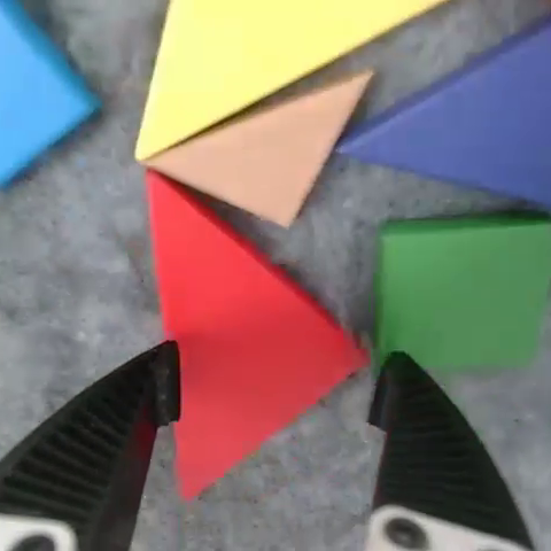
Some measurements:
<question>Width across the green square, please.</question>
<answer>Around 41 mm.</answer>
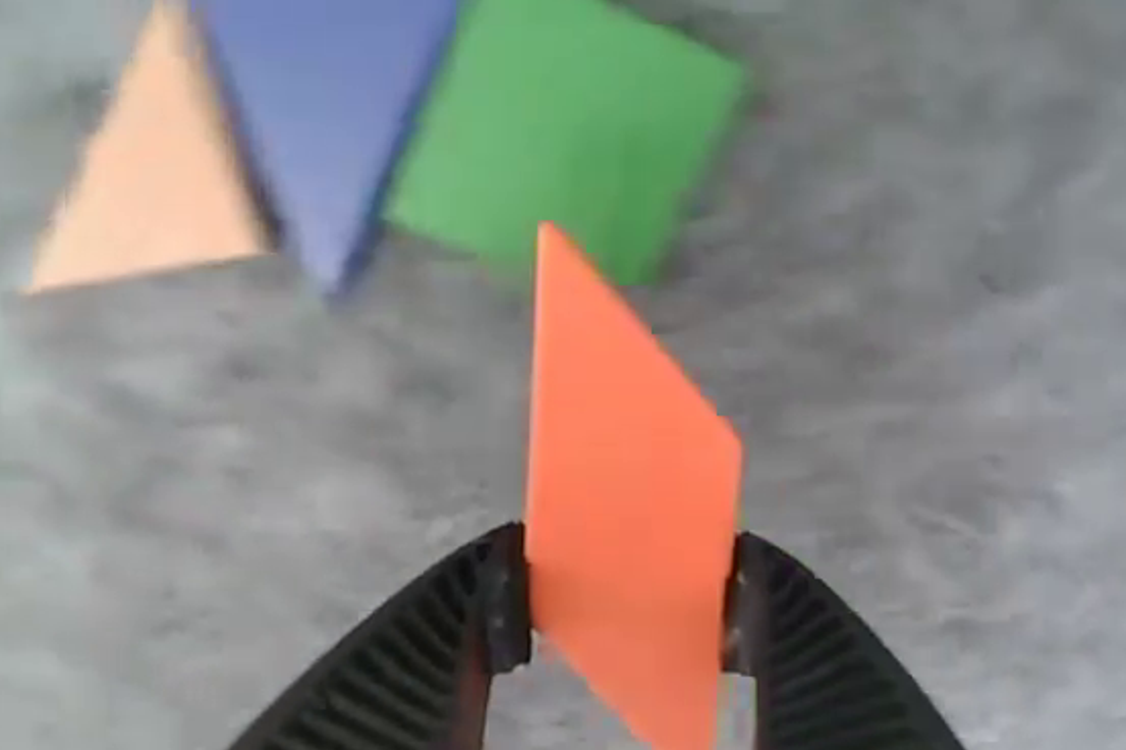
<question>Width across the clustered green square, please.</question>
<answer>Around 37 mm.</answer>
